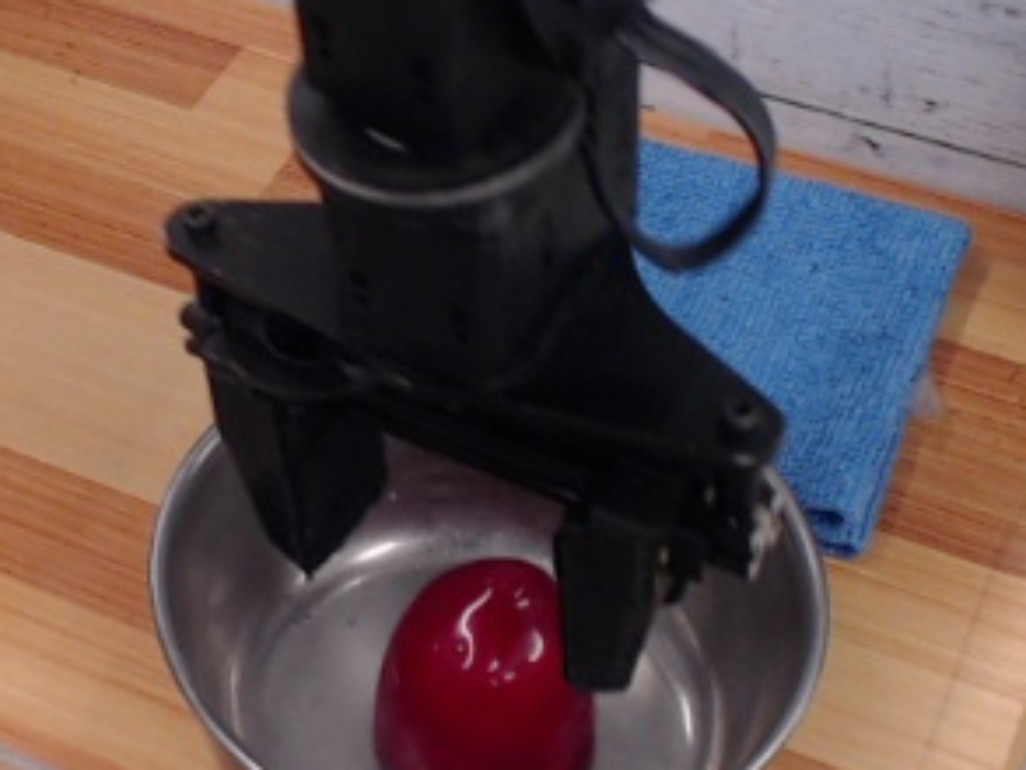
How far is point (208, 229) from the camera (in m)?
0.339
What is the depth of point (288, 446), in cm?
34.6
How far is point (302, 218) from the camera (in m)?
0.338
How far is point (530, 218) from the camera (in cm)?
29.3
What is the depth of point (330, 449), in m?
0.360
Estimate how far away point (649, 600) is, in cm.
31.7
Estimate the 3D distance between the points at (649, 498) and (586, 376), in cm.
2.0
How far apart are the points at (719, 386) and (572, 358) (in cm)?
2.1
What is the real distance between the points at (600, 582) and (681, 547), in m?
0.013
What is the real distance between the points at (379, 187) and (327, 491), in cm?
10.1
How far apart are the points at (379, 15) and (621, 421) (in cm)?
7.3
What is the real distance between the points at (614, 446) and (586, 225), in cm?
3.4
